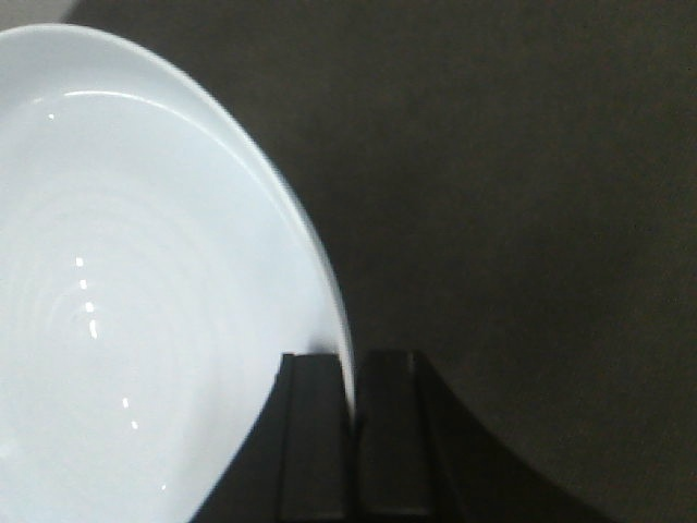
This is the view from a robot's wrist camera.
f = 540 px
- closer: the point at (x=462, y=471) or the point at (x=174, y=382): The point at (x=462, y=471).
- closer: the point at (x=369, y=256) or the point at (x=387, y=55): The point at (x=369, y=256).
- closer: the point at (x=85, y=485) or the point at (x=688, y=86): The point at (x=85, y=485).
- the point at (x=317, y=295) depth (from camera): 13 centimetres.
